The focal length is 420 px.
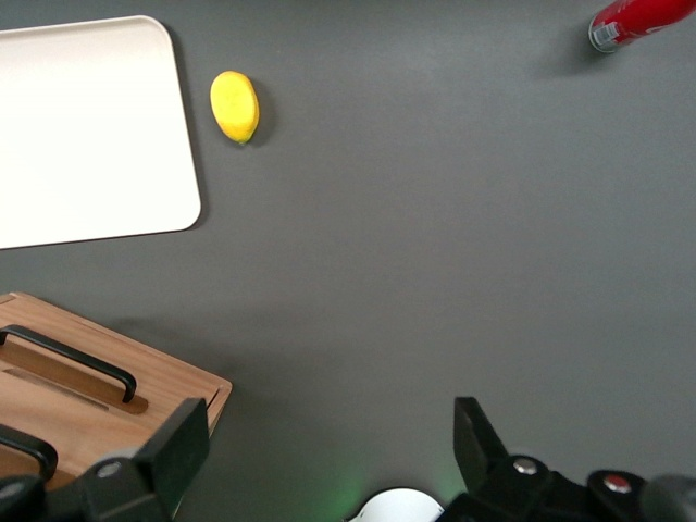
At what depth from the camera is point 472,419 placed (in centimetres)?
12.0

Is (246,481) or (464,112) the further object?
(246,481)

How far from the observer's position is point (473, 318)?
2.019ft

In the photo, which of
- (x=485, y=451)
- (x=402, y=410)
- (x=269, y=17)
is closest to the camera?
(x=485, y=451)

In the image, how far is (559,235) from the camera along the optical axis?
1.933 feet

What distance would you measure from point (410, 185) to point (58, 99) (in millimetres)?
479

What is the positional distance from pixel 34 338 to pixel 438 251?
1.691 ft

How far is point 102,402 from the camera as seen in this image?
0.479 m

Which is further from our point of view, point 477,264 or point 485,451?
point 477,264

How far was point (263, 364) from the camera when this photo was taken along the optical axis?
0.630 meters

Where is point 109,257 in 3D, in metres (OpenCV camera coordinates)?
(-0.347, -0.006, 0.593)

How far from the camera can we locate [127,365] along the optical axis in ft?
1.846

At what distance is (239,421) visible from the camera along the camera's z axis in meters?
0.651

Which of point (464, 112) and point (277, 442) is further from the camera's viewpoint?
point (277, 442)

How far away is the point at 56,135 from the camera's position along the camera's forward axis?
1.817 feet

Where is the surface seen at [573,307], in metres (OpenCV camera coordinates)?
(0.324, 0.067, 0.613)

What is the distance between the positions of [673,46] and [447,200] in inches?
13.62

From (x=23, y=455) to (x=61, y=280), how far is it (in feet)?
0.989

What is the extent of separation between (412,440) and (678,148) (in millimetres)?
567

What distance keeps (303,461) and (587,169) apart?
23.92 inches

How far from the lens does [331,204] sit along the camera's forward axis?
0.579 meters

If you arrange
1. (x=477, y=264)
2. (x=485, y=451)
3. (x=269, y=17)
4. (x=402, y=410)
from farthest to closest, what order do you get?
(x=402, y=410), (x=477, y=264), (x=269, y=17), (x=485, y=451)

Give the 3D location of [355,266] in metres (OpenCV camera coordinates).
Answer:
(0.003, 0.008, 0.598)
